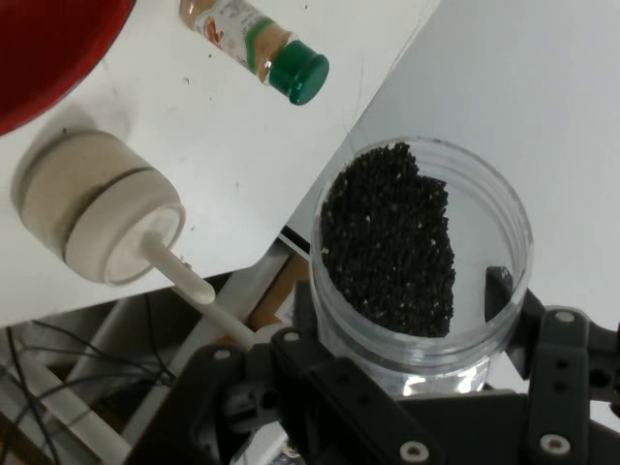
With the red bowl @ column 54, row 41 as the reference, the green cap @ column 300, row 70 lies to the right in the picture.
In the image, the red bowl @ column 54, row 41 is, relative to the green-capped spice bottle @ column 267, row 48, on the left.
